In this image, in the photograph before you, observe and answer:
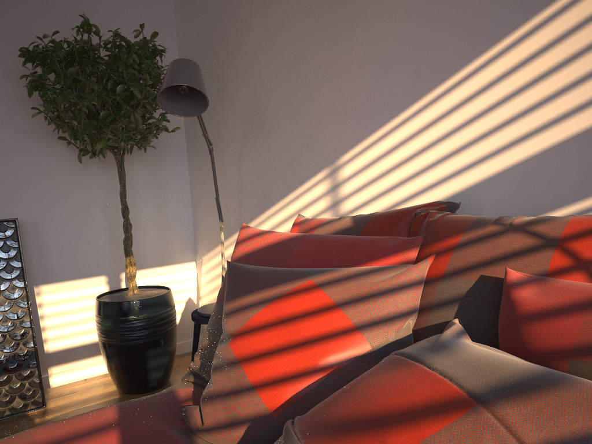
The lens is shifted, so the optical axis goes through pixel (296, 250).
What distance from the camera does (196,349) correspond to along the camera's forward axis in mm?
2707

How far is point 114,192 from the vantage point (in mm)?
3155

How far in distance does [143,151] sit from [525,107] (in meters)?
2.40

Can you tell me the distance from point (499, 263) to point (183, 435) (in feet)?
2.83

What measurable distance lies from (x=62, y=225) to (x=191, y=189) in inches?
32.9

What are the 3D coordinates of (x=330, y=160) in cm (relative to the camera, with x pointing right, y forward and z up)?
(15, 222, 39)

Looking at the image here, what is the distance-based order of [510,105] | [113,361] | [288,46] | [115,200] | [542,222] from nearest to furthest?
[542,222]
[510,105]
[288,46]
[113,361]
[115,200]

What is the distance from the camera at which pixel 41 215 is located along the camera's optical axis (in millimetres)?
2927

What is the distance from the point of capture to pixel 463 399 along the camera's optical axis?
0.72 meters

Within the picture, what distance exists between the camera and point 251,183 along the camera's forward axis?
9.14 ft

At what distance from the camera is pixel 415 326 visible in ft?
4.33

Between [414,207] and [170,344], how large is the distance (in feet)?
5.78

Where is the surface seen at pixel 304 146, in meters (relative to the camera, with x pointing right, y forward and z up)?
(0.04, 2.36, 0.48)

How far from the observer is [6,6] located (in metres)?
2.75

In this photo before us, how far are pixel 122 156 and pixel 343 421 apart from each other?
7.77 ft

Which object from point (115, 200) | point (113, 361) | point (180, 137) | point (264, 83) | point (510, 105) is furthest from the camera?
point (180, 137)

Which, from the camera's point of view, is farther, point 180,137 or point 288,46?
point 180,137

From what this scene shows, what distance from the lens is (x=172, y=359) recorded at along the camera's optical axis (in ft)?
9.61

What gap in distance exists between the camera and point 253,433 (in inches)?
45.4

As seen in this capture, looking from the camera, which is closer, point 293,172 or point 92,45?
point 293,172

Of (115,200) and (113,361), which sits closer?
(113,361)

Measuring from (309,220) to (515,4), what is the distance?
1.01 m

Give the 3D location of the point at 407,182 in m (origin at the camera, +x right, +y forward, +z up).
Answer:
(0.41, 1.89, 0.25)
